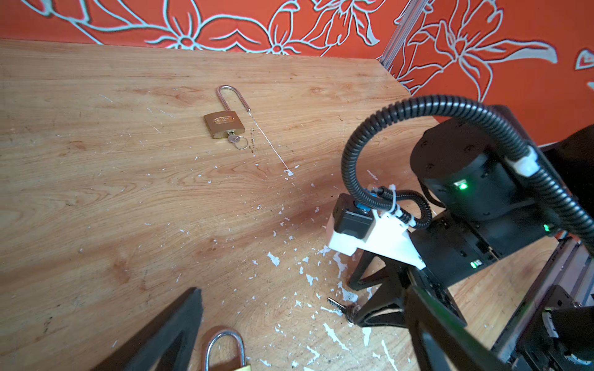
What's the distance from my viewpoint to the spot at pixel (142, 98), in m? Leave out the unit.
0.360
Range to the spot at pixel (145, 207), in m? Leave out the unit.
0.266
How far does the camera sit from the spot at pixel (354, 25), in m? Leave out the unit.
0.656
What depth would a depth sensor at the camera report for the spot at pixel (365, 21), in m? Leave out the unit.
0.665
distance camera the spot at pixel (75, 333)
In m, please. Leave out the unit.
0.190
Q: distance between the spot at pixel (69, 174) and the spot at pixel (142, 98), in m? Leave out the unit.
0.160
